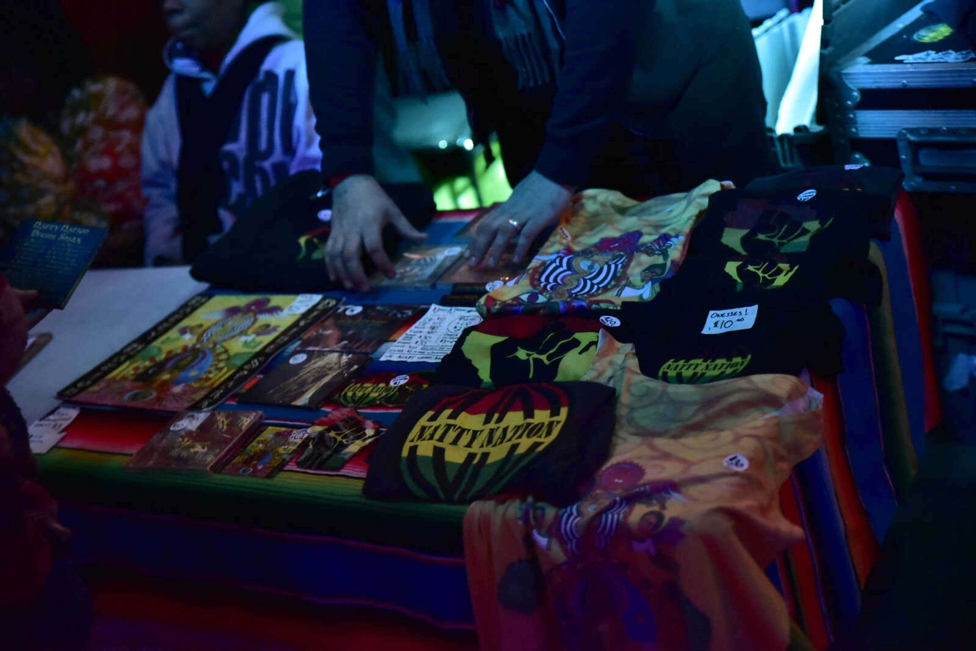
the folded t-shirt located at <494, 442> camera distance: 133 cm
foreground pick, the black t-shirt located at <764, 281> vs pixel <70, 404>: The black t-shirt located at <764, 281>
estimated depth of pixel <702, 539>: 114 cm
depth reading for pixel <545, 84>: 193 cm
